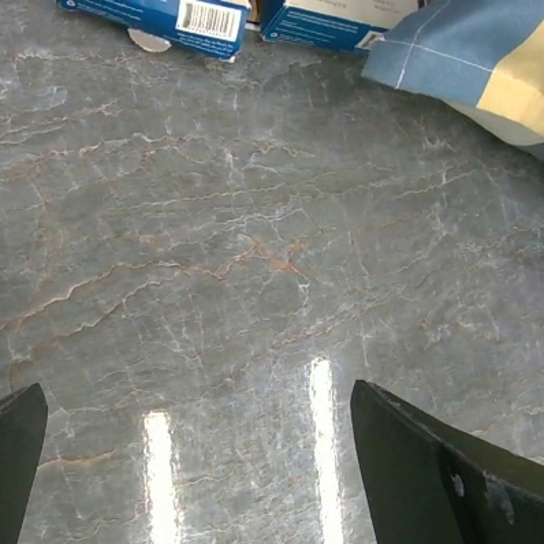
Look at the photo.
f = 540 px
Query: Need to know: does aligning with the box at (349, 26) require a leftward move of the jaws? (Y/N)
Result: N
Query: How far forward until the jaws are level with the box at (349, 26), in cm? Round it. Leave out the unit.
Result: 30
